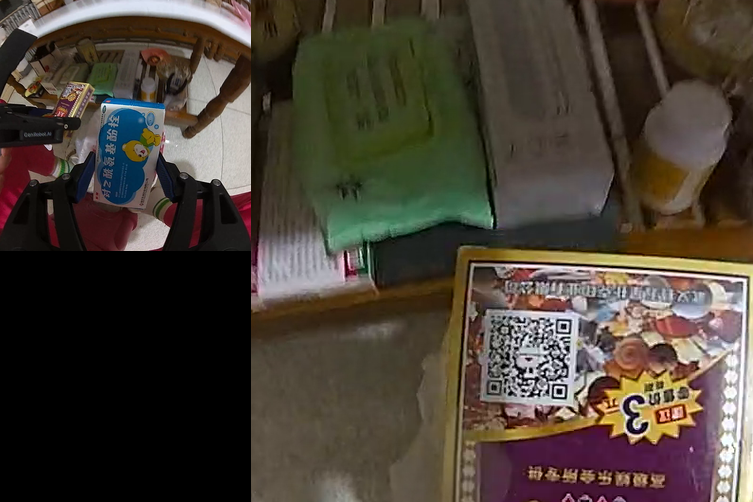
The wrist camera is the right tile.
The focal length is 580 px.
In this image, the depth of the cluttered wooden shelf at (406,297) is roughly 14.2 inches.
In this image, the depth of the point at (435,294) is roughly 14.3 inches.
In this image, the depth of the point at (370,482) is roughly 18.8 inches.
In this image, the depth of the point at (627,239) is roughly 14.6 inches.
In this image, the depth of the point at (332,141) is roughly 13.2 inches.
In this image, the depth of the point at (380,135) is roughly 13.1 inches.
